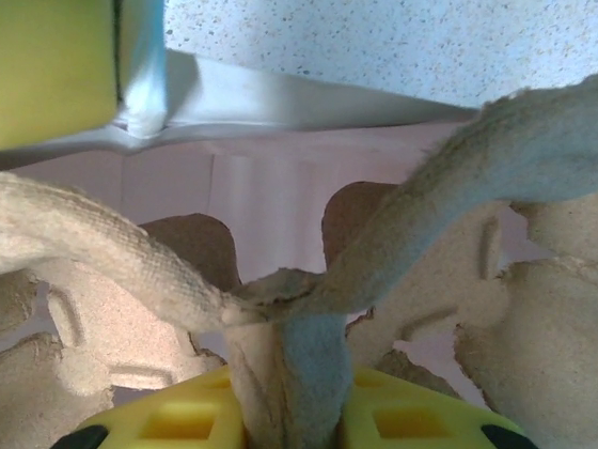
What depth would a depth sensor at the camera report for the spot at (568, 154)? about 6.3 centimeters
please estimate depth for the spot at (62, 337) about 9.3 centimeters
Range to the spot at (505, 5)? about 39.4 centimeters
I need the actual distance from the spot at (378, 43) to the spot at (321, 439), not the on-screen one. about 34.3 centimeters
